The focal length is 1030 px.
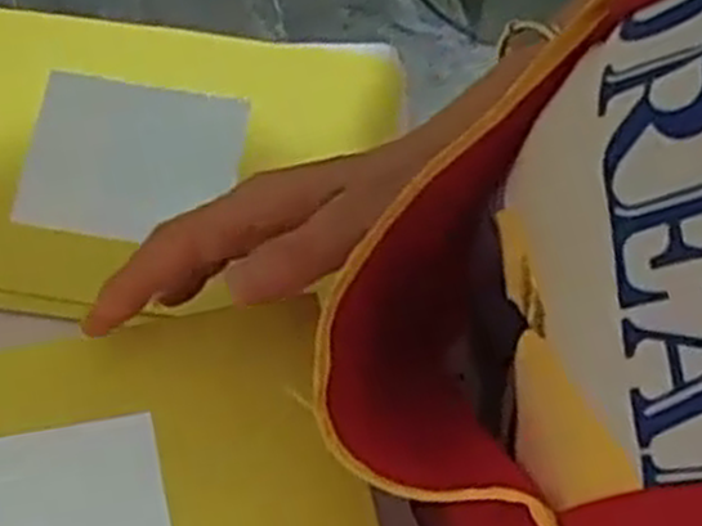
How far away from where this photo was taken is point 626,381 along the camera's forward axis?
22.4 cm

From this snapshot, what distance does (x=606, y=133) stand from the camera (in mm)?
242

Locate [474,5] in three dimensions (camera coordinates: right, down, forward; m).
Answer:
(0.186, -0.413, 1.713)

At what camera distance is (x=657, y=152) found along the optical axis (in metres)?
0.229

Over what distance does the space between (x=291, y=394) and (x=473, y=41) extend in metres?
1.394

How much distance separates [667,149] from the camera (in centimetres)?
22.7

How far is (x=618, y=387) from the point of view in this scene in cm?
22.5

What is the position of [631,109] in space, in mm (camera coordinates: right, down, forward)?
(59, -33, 237)

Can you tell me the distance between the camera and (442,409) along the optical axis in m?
0.391

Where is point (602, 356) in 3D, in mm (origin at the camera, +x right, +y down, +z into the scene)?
(51, 20, 230)

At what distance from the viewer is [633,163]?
0.233m

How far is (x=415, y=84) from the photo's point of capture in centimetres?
172.4

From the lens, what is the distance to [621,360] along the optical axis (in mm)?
226

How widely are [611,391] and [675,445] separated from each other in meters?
0.017
